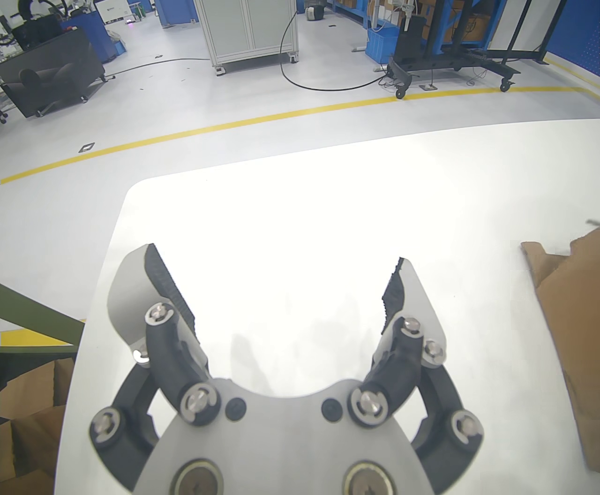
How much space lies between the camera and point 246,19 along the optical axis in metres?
2.129

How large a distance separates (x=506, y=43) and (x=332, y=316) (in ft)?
12.047

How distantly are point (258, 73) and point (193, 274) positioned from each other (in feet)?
9.459

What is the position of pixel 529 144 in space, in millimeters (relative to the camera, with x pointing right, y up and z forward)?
(398, 175, 335)

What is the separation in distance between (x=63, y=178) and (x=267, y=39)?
2.367 meters

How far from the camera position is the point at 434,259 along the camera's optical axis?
238 mm

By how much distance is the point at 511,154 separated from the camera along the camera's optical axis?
324 millimetres

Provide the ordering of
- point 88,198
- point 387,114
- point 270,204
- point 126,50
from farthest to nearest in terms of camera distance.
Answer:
point 126,50, point 387,114, point 88,198, point 270,204

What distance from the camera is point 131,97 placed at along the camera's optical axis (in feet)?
7.788

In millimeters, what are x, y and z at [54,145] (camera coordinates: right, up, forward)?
(-2147, 970, 1899)

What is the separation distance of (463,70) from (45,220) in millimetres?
3663

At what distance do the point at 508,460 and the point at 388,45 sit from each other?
3056 mm

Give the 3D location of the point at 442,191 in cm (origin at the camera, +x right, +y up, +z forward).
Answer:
(20.5, 7.8, 29.0)

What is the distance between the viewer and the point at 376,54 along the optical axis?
226.3cm

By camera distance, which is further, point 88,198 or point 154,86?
point 154,86

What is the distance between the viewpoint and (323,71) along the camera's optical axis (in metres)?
2.236

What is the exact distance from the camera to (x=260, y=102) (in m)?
1.920

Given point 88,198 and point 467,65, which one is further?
point 467,65

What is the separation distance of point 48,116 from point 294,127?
10.044ft

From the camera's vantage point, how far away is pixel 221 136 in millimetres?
1643

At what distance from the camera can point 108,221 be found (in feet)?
4.058

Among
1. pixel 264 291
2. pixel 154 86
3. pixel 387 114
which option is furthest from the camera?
pixel 154 86

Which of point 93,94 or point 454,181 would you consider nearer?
point 454,181
